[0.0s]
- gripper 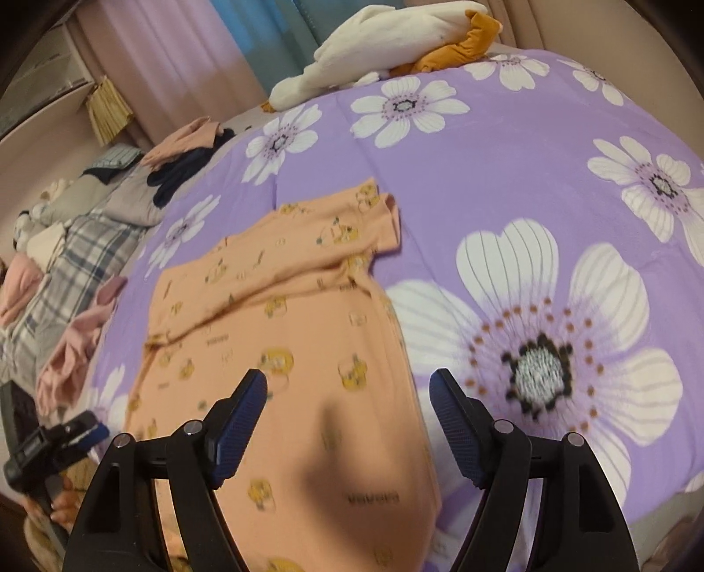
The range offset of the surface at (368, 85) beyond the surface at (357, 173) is 142 mm.
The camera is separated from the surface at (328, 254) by 250 mm.
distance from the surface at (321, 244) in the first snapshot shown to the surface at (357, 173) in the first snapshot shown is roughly 150 mm
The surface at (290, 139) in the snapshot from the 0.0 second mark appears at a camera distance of 524 mm.
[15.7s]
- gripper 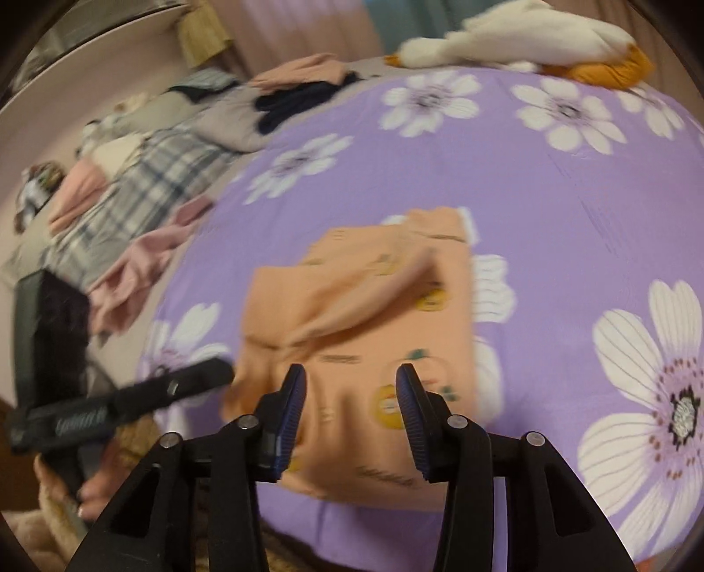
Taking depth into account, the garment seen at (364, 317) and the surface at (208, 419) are 191 mm apart.
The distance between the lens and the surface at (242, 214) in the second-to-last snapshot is 436 mm.
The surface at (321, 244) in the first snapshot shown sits 275 mm from the camera.
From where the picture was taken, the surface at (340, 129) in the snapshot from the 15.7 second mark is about 560 mm away.
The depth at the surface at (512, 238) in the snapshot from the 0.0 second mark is 191 mm.
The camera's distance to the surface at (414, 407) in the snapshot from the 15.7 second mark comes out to 87 mm.
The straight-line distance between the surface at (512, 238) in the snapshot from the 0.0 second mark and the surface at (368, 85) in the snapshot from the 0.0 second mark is 562 mm.
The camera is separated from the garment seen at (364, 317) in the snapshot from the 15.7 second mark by 169 mm.
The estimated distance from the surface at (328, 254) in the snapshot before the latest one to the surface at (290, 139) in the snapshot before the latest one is 440 mm.
